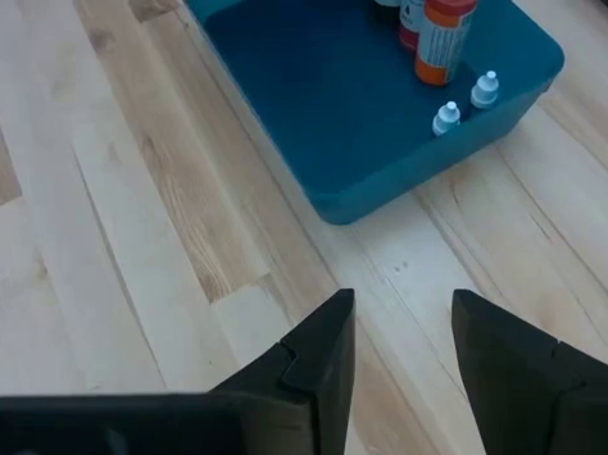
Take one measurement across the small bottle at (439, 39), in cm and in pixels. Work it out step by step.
Real size ≈ 3.2 cm
Edges: (419, 35), (463, 44)
Apparent size = sqrt((463 - 419)^2 + (44 - 35)^2) = 45 px
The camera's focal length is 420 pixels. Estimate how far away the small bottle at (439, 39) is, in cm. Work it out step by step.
Depth = focal length * real size / apparent size = 420 * 3.2 / 45 = 29.9 cm
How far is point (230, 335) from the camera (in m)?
0.27
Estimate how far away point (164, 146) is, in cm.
31.6
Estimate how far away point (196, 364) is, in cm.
25.9
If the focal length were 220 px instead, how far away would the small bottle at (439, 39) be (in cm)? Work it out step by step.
Depth = focal length * real size / apparent size = 220 * 3.2 / 45 = 15.6 cm
